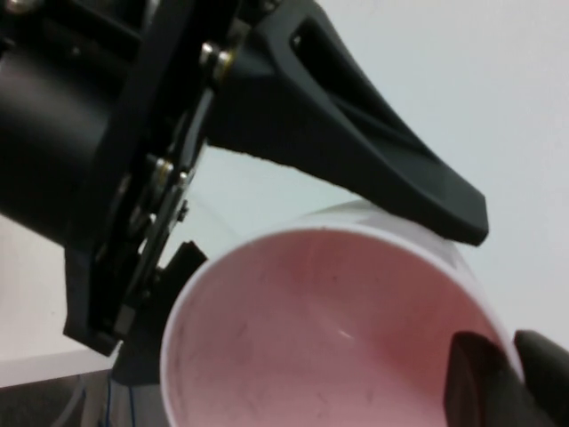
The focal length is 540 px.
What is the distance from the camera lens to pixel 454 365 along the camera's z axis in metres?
0.109

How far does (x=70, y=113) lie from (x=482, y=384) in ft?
0.341

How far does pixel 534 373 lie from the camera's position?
0.323ft

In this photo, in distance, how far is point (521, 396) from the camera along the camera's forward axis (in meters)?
0.085

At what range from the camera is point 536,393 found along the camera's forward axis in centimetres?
9.7

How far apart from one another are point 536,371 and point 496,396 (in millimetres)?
18

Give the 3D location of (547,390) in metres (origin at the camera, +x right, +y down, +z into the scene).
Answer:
(0.047, 0.030, 0.095)

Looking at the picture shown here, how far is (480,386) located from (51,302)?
698 mm

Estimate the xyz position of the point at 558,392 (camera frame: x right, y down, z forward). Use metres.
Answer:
(0.048, 0.029, 0.092)

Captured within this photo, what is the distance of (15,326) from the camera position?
0.658 m

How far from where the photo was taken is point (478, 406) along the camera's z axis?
83 mm

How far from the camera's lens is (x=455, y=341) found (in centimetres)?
11.0

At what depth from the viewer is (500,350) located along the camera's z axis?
10.1 cm

